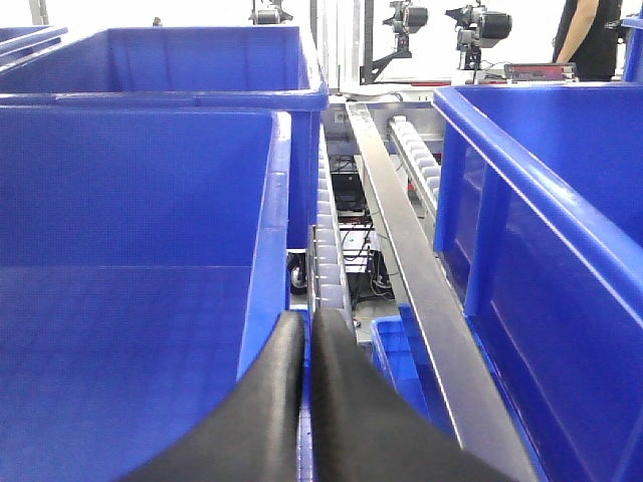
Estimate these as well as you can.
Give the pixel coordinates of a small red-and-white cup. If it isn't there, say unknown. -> unknown
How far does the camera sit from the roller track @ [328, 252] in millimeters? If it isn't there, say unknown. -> The camera is 536 mm from the roller track @ [328, 252].
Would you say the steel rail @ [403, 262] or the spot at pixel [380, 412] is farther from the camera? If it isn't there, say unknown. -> Probably the steel rail @ [403, 262].
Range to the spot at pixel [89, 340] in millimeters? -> It's roughly 400 mm from the lens.
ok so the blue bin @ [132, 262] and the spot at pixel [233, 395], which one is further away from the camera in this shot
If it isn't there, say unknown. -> I think the blue bin @ [132, 262].
